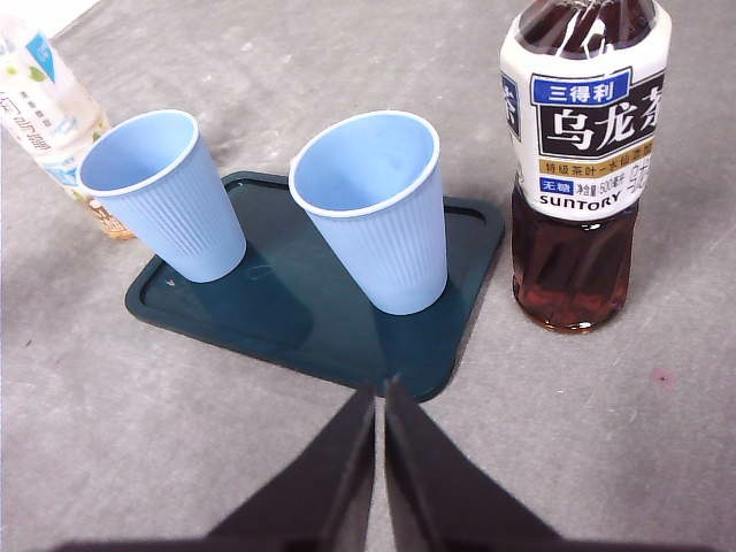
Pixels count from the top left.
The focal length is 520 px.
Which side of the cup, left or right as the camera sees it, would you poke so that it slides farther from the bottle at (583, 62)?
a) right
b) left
a
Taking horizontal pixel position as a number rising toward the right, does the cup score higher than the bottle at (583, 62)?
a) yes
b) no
b
